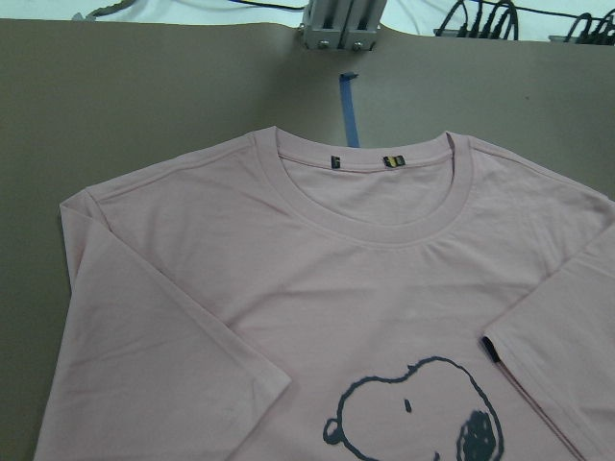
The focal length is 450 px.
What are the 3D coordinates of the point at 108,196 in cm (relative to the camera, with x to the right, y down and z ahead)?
(-14.8, -2.7, 33.0)

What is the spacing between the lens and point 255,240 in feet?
1.10

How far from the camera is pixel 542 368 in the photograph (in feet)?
1.08

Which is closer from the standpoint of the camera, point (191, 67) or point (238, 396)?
point (238, 396)

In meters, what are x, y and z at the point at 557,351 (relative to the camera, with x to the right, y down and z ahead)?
(0.189, 0.089, 0.337)

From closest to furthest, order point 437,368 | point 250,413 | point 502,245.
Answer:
point 250,413 → point 437,368 → point 502,245

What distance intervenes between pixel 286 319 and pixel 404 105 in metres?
0.23

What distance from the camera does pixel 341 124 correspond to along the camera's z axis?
1.288 feet

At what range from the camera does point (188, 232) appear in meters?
0.33

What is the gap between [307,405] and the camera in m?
0.29

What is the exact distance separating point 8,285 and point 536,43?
0.54 meters

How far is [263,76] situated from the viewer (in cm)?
40.1

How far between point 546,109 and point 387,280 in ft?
0.84

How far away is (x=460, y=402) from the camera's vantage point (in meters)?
0.31

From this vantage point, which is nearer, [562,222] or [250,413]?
[250,413]

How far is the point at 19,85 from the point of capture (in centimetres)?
35.9

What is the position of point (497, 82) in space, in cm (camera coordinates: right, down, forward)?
(18.8, -15.0, 44.4)

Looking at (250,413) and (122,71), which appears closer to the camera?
(250,413)

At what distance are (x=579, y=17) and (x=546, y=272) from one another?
42.1cm

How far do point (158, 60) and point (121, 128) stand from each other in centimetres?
7.8

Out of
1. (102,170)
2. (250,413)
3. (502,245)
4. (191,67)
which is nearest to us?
(250,413)

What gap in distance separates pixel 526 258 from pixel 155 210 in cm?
29.6

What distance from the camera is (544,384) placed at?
0.33m
